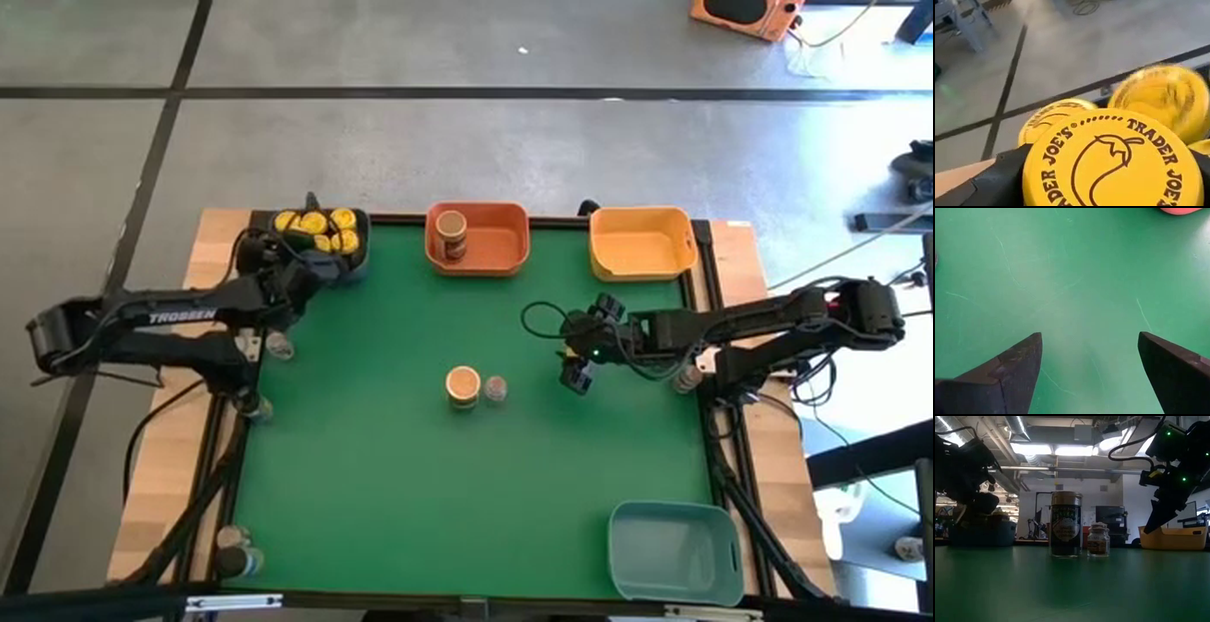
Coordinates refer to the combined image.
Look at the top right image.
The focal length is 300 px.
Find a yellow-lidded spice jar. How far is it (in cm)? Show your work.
Location: (1112, 183)
Opposite edges: (1023, 190), (1203, 190)
Apparent size = 1203 - 1023 = 180 px
Real size ≈ 4.6 cm
Distance from the camera = focal length · real size / apparent size = 300 · 4.6 / 180 = 7.7 cm
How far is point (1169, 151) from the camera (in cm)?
8.3
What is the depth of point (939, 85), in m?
2.64
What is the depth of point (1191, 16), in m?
1.85
